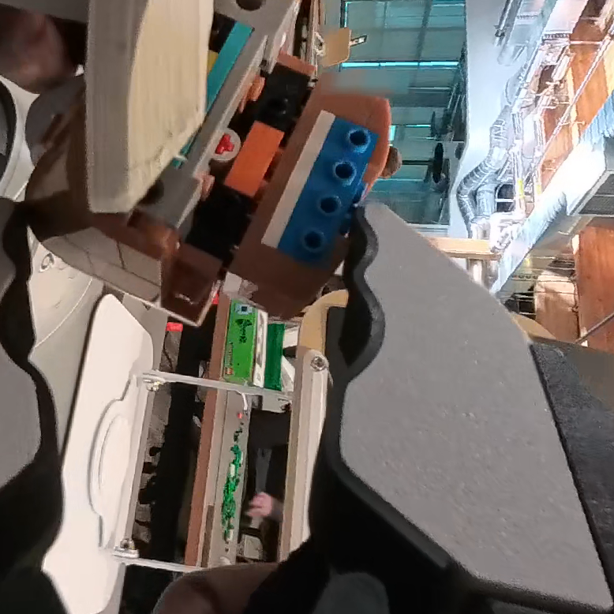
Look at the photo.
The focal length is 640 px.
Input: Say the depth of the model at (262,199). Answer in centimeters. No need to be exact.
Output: ~12 cm.
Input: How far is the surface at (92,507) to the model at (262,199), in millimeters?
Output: ~406 mm.
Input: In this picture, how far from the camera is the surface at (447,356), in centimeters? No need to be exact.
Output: ~9 cm.
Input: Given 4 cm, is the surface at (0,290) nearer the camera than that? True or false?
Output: False.
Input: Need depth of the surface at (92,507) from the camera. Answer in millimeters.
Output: ~462 mm.
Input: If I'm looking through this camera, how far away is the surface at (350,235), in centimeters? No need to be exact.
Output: ~13 cm.
